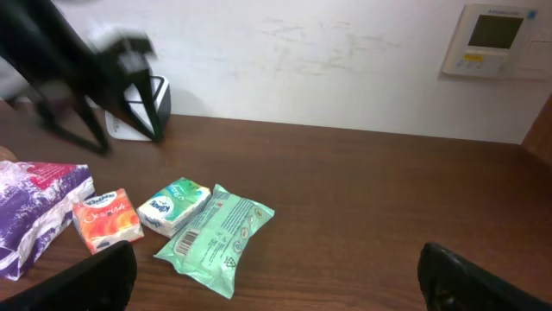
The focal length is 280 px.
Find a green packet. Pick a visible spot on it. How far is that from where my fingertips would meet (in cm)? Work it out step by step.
Where the fingertips would meet: pixel (273, 257), depth: about 9.5 cm
Green packet: pixel (202, 251), depth: about 26.1 cm
Forward = object depth - fingertip depth = 26.1 - 9.5 = 16.6 cm
Right of the fingertips: about -6.7 cm
Down from the fingertips: about 5.6 cm
Total distance = sqrt(forward^2 + right^2 + down^2) = sqrt(16.6^2 + (-6.7)^2 + 5.6^2) = 18.8 cm
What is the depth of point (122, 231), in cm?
29.0
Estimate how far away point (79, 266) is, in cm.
7.4
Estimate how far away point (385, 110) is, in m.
0.607
